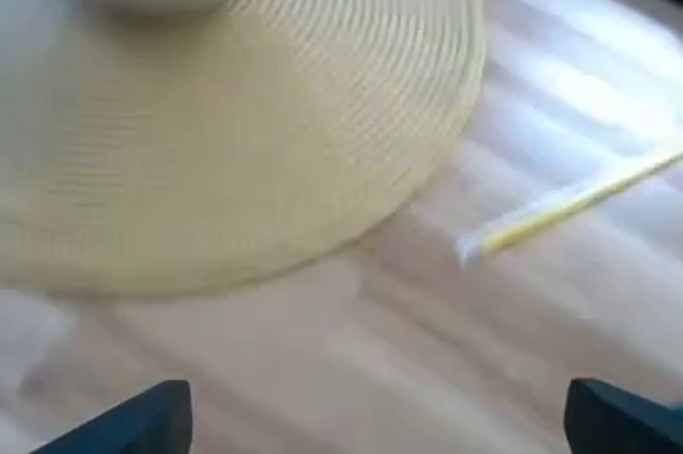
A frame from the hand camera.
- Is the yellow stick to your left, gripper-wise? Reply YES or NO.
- NO
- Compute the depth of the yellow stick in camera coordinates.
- Roughly 29.5 centimetres from the viewpoint.
